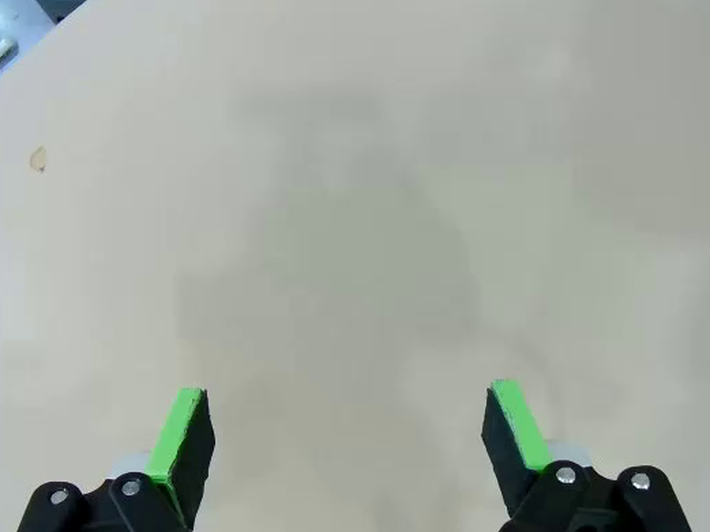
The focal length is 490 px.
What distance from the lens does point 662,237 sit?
24.2 centimetres

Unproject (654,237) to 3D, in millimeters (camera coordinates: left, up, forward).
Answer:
(-168, 16, 242)

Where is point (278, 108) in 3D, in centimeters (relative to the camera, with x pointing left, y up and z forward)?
(4.3, 9.0, 27.0)

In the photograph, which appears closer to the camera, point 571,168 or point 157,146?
point 571,168

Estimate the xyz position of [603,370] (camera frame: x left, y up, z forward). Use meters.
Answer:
(-0.132, -0.056, 0.238)

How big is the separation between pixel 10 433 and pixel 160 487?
0.264 m

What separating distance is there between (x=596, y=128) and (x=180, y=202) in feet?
0.792

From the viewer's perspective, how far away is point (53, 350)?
0.881ft

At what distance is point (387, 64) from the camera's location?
0.267m

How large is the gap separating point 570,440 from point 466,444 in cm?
5.7

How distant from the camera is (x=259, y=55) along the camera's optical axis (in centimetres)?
27.5

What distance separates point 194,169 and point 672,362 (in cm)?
29.4

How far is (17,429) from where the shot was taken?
0.872 feet

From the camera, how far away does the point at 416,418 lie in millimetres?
245

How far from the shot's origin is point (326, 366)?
0.252m

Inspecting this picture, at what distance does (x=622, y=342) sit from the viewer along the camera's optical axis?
0.782ft

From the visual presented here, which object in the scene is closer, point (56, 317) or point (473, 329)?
point (473, 329)

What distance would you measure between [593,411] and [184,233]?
0.805 ft

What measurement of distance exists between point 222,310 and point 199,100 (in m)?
0.127

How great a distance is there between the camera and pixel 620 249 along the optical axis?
0.799ft

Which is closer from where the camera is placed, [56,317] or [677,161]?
[677,161]
